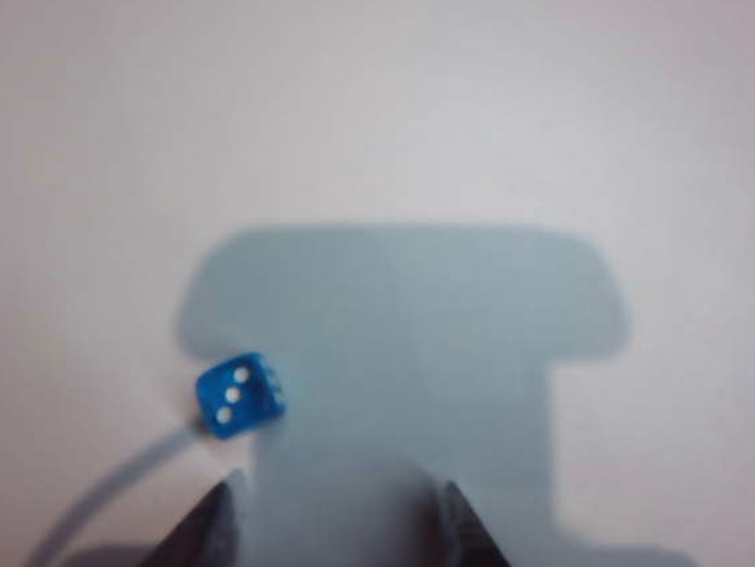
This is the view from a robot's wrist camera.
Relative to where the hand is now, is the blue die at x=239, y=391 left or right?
Left, no doubt.

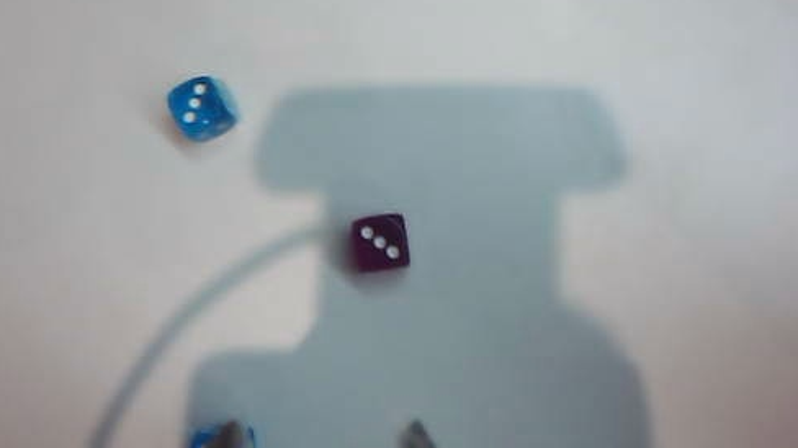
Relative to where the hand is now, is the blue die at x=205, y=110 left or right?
Left, no doubt.

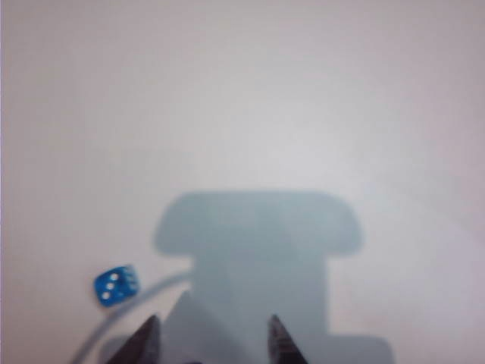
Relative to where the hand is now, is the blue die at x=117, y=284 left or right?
Left, no doubt.

